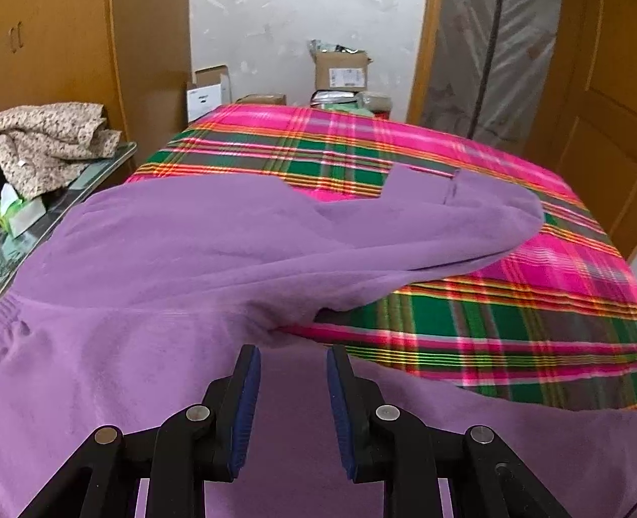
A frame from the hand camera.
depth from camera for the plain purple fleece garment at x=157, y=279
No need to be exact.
209 millimetres
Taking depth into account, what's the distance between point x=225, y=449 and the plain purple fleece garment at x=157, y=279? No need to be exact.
177 millimetres
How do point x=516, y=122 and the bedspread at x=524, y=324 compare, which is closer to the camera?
The bedspread at x=524, y=324
